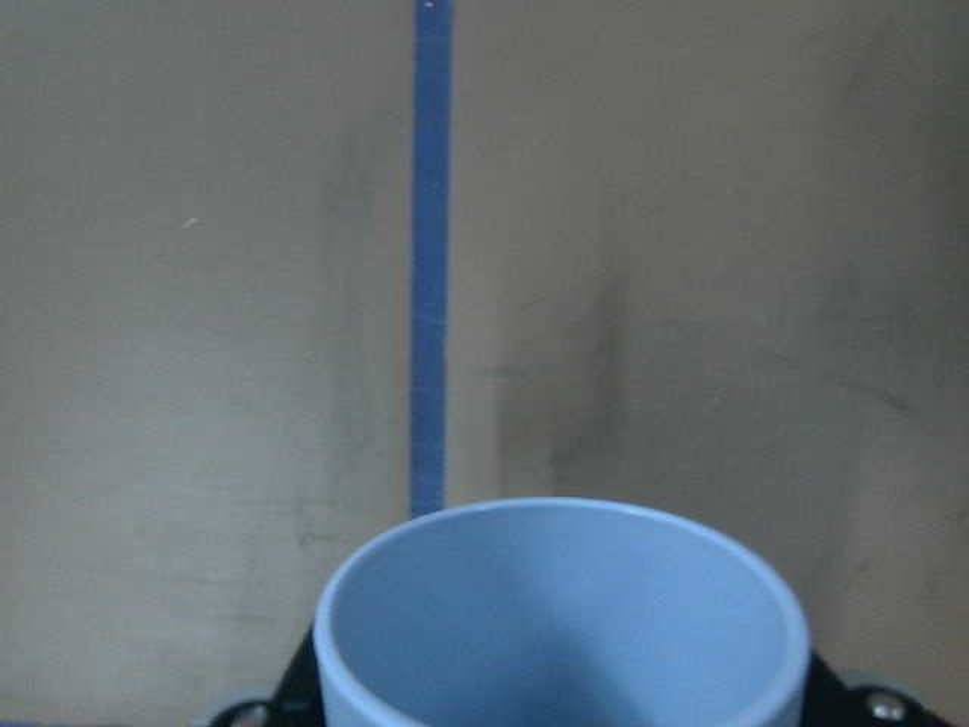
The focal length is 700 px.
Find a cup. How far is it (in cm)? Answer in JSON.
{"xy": [536, 612], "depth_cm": 15.3}
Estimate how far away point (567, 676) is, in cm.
15.4
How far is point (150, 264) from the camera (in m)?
0.20
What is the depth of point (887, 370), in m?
0.19
